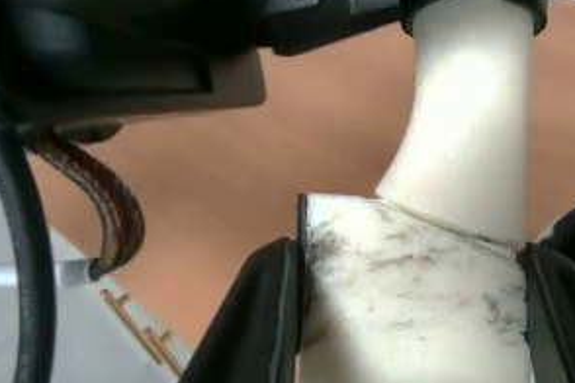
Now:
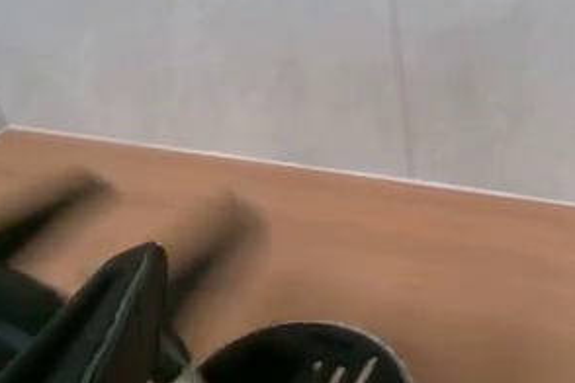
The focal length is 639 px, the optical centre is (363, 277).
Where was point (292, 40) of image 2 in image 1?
out of view
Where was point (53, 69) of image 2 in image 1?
out of view
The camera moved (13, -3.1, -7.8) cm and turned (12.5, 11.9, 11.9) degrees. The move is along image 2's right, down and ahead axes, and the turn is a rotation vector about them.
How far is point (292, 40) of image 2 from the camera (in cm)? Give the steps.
Same point in image 1: out of view, so can't triangulate
Estimated depth: about 74.1 cm
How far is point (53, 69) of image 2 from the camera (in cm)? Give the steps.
Same point in image 1: out of view, so can't triangulate
Estimated depth: about 96.1 cm
